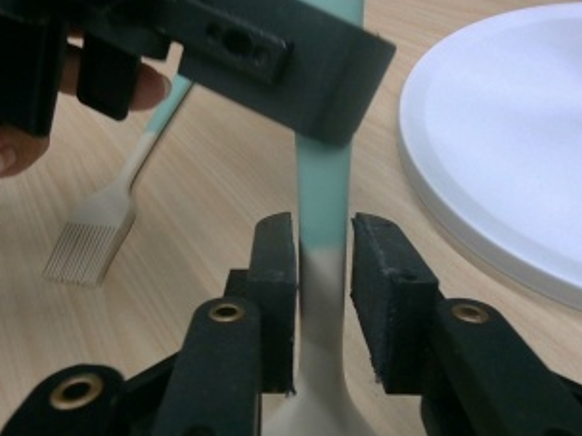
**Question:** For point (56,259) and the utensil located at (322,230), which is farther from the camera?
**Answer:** point (56,259)

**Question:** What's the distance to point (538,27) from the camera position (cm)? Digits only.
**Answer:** 24.5

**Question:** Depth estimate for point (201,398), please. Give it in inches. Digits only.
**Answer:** 2.0

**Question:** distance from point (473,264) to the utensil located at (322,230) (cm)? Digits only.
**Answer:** 10.8

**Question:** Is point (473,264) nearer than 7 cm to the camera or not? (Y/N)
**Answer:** N

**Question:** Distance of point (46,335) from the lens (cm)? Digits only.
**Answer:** 17.2

